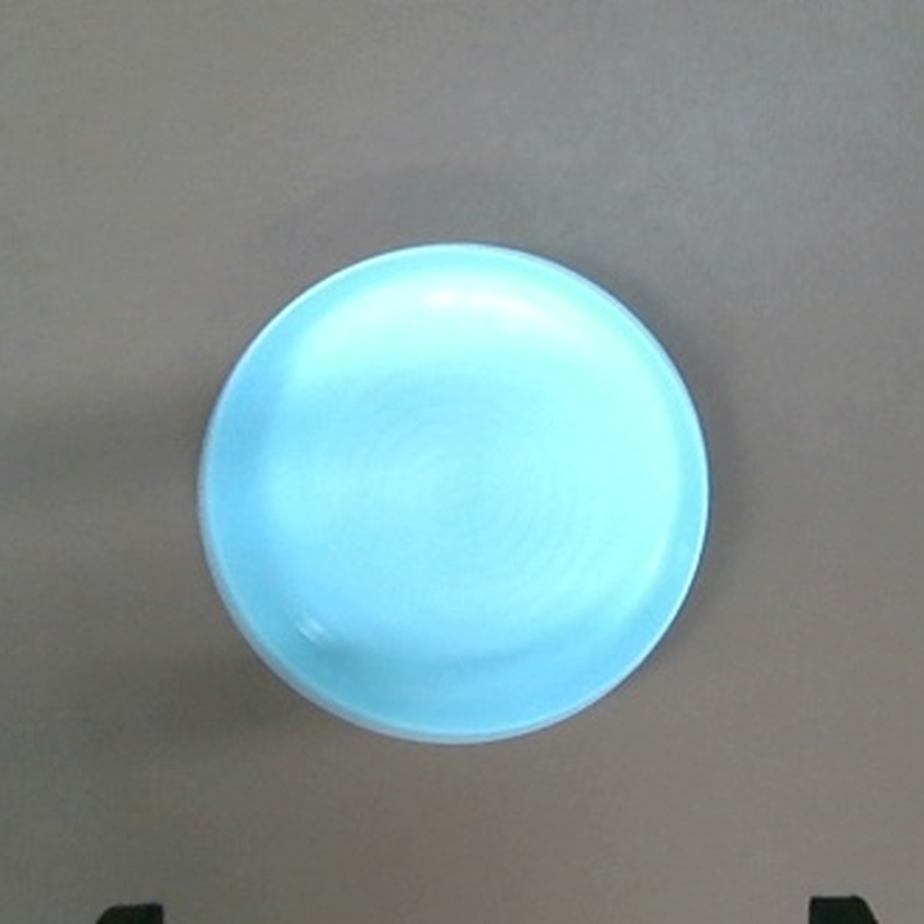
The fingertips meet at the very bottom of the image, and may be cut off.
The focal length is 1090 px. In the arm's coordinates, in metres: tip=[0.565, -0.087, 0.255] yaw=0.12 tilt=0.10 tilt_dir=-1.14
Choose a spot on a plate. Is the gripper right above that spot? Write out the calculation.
Plate: at (459, 495)
Going straight down, the gripper lands at: (503, 534)
Error right in the image ≈ -0.017 m
Error up in the image ≈ 0.015 m
Image right, in the arm's axes = (cos(yaw), sin(yaw)) = (cos(0.12), sin(0.12)) = (0.993, 0.120)
Image up, in the arm's axes = (-sin(yaw), cos(yaw)) = (-0.120, 0.993)
Move = error right × image right + error up × image up = -0.017 × (0.993, 0.120) + 0.015 × (-0.120, 0.993) = (-0.019, 0.013) m
Target = tip + move = (0.565, -0.087) + (-0.019, 0.013) = (0.546, -0.074) m
Distance to move = √((-0.019)² + 0.013²) = 0.023 m
Lined up (within 0.02 m)? 0.023 ≥ 0.02, so no
